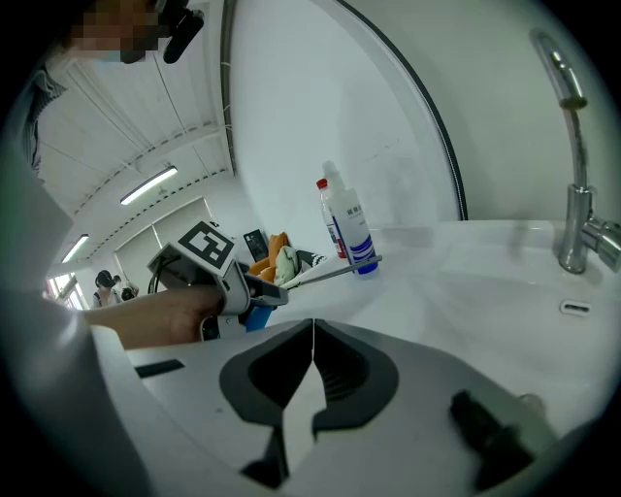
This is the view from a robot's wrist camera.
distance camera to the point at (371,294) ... 23.2 centimeters
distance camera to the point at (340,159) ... 43.9 centimeters
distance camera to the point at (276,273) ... 138.4 centimeters
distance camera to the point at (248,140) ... 129.4 centimeters
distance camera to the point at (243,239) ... 366.2 centimeters
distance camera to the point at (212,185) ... 330.7 centimeters
